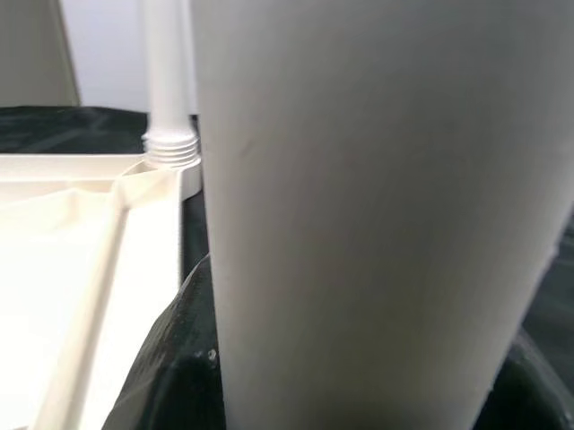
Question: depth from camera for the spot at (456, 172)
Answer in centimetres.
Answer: The spot at (456, 172) sits about 4.4 cm away.

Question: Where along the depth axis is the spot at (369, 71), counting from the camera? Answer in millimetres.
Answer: I'd say 40 mm.

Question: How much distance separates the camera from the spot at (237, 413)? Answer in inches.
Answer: Roughly 2.4 in from the viewpoint.

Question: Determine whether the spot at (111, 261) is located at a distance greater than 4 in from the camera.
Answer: yes

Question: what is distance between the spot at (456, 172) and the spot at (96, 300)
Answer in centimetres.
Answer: ~22.4 cm

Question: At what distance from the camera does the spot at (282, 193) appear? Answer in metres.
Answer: 0.047 m, roughly.

